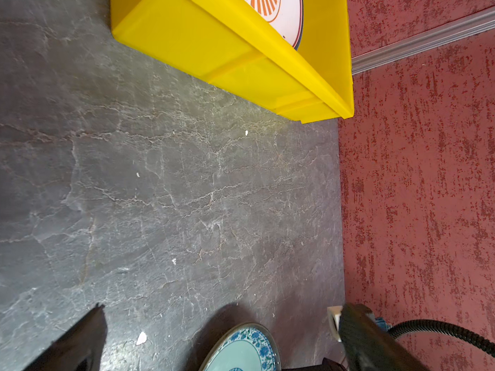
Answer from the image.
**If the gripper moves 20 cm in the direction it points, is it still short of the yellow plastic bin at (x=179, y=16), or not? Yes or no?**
no

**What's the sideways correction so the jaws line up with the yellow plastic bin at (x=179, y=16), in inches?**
left by 1.1

